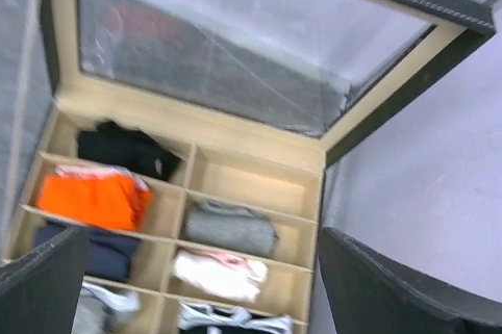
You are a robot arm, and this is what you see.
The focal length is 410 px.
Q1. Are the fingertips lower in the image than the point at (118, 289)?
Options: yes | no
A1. no

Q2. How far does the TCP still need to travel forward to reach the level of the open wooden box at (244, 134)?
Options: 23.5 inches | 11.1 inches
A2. 11.1 inches

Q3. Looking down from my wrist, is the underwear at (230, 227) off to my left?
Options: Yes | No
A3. No

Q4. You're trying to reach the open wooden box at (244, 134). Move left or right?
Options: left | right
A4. right

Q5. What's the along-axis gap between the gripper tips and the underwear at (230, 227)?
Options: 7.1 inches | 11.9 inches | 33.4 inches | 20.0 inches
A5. 7.1 inches

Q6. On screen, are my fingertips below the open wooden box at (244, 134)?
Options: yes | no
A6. yes

